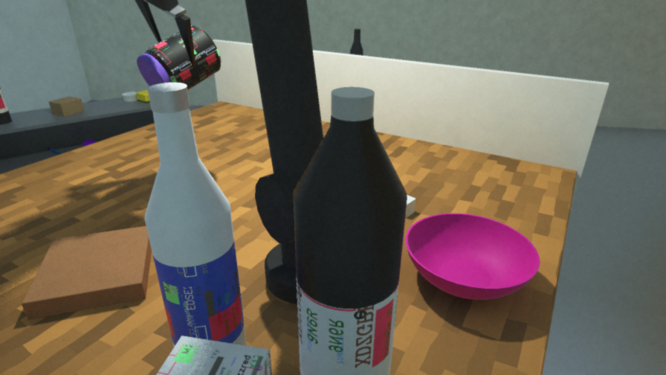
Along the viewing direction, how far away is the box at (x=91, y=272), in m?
0.563 metres.
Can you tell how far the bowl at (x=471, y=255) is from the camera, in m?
0.638 metres.
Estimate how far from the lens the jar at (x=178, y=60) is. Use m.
0.701 metres.
